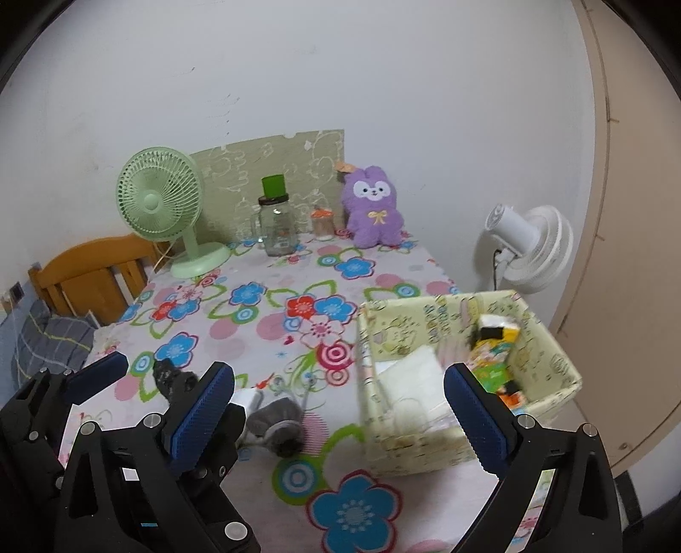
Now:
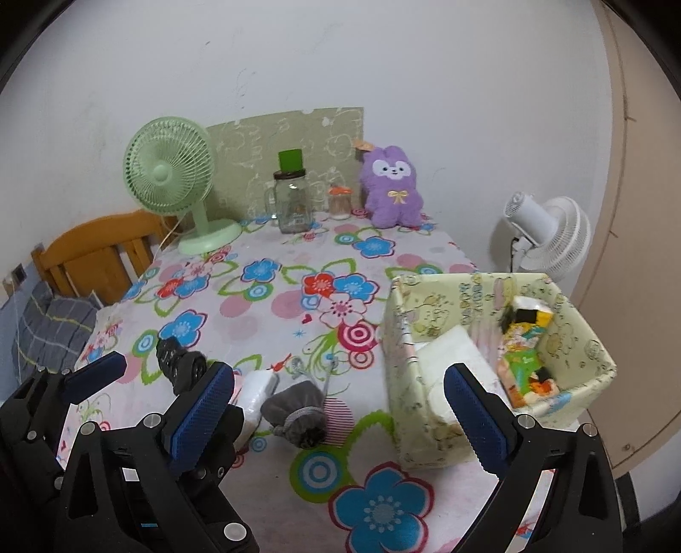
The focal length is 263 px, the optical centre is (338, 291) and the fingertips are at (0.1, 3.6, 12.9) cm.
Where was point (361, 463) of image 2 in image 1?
[335, 470]
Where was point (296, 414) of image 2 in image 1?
[275, 427]
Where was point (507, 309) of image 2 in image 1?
[474, 327]
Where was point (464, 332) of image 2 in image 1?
[430, 351]
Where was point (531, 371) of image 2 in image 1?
[499, 385]
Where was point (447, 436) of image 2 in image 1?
[394, 447]
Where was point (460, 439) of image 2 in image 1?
[409, 449]
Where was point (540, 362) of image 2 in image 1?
[509, 375]
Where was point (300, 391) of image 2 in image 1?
[280, 406]
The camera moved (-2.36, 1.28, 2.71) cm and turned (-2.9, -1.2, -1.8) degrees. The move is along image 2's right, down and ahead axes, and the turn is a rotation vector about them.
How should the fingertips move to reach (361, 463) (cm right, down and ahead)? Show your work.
Match in image 1: (335, 470)
Lens distortion: too large to triangulate
Estimated depth: about 19.4 cm
Right of the camera: about 2.0 cm
Down from the camera: about 15.0 cm
From the fingertips = (right, down, depth) - fingertips = (2.0, 15.0, 19.4) - (0.1, 3.6, 12.9) = (1.9, 11.4, 6.5) cm
Between the fingers? no
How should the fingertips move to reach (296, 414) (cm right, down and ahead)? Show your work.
Match in image 1: (275, 427)
Lens distortion: too large to triangulate
Estimated depth: about 19.9 cm
Right of the camera: about -3.5 cm
Down from the camera: about 10.2 cm
From the fingertips = (right, down, depth) - fingertips = (-3.5, 10.2, 19.9) - (0.1, 3.6, 12.9) = (-3.6, 6.6, 7.0) cm
Between the fingers? no
